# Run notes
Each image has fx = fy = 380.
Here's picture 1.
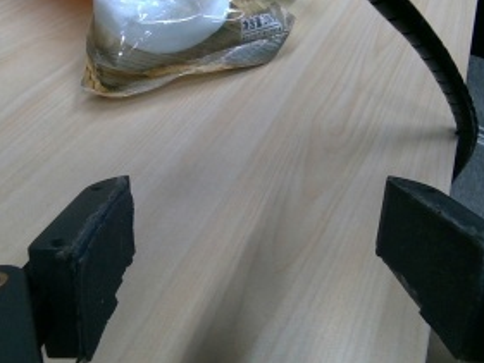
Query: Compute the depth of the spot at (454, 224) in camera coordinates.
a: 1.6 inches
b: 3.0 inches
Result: b
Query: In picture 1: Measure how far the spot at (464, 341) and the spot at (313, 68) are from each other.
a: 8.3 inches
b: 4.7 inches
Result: a
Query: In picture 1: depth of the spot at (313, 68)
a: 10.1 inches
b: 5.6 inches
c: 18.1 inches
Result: a
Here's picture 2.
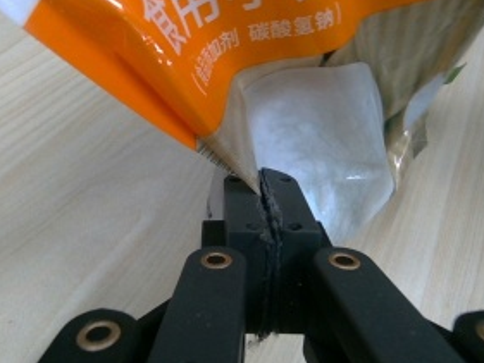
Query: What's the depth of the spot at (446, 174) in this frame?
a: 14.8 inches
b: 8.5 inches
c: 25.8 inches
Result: b
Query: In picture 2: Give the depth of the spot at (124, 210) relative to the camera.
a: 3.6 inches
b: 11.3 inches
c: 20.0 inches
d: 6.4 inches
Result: d
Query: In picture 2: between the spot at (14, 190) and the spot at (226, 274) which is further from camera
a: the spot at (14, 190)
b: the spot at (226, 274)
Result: a
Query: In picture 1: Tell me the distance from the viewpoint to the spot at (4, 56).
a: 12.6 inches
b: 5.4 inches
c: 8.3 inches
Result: c
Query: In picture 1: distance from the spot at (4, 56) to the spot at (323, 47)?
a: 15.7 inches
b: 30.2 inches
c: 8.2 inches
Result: c
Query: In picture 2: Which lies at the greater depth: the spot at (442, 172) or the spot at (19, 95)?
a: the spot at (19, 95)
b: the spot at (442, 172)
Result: b
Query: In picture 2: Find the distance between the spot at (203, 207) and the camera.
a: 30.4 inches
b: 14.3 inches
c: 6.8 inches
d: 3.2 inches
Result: c
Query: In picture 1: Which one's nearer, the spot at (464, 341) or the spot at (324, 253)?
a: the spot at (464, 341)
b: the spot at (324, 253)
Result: a
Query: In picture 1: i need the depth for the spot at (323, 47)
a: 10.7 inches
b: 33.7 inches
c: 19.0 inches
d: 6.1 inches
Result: a
